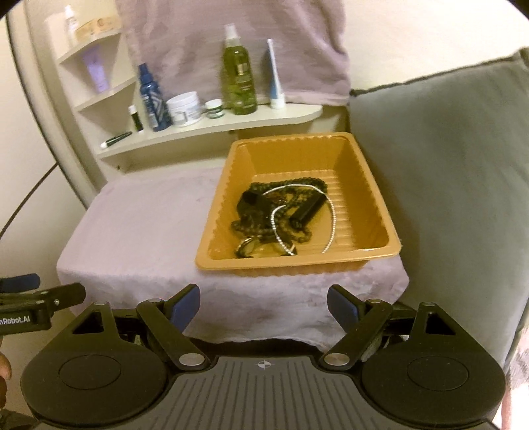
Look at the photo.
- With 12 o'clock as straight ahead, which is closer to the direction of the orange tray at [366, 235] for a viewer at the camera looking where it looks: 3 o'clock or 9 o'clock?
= 3 o'clock
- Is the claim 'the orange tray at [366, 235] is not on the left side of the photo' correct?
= yes
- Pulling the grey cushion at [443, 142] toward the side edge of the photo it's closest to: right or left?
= right
